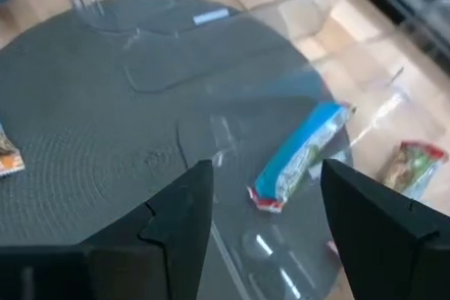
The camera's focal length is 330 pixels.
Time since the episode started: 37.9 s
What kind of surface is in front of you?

There is a dark grey, rounded surface lying on what looks like light wood.

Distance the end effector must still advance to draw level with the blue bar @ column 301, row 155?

About 6 in.

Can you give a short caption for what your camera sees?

Gripper above wrapped snacks and clear containers

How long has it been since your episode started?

It has been 37.9 seconds since the episode started.

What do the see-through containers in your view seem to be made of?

Clear plastic

